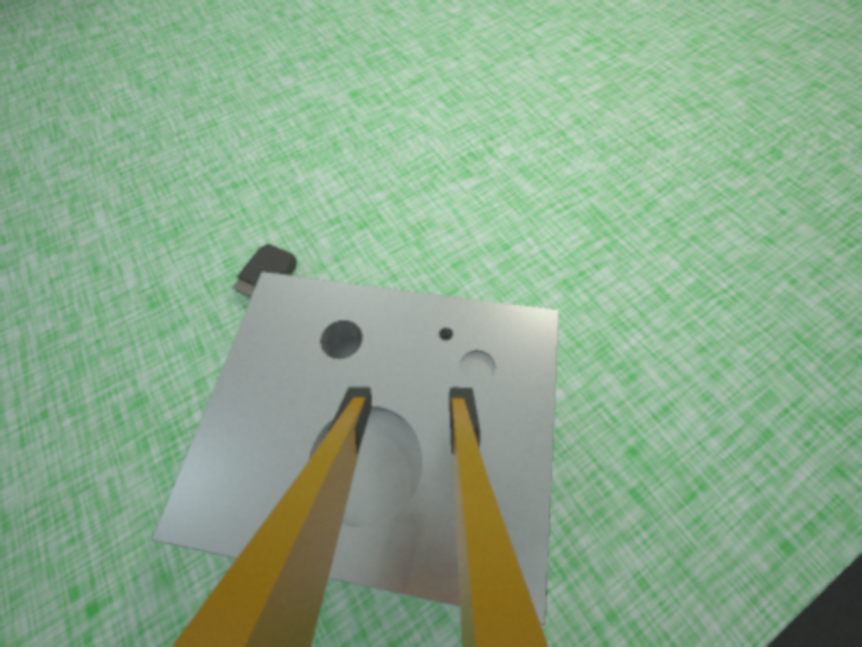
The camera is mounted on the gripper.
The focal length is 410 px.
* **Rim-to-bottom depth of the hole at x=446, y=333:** 1 cm
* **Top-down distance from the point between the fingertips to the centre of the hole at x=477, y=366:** 4 cm
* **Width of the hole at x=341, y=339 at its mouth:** 2 cm
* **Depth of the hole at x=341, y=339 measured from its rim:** 2 cm
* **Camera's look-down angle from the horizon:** 64 deg
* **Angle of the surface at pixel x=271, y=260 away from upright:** 89 deg
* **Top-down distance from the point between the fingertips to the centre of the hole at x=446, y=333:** 4 cm
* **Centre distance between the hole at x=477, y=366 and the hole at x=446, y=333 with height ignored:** 2 cm
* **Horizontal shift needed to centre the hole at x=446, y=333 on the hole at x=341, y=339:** 5 cm
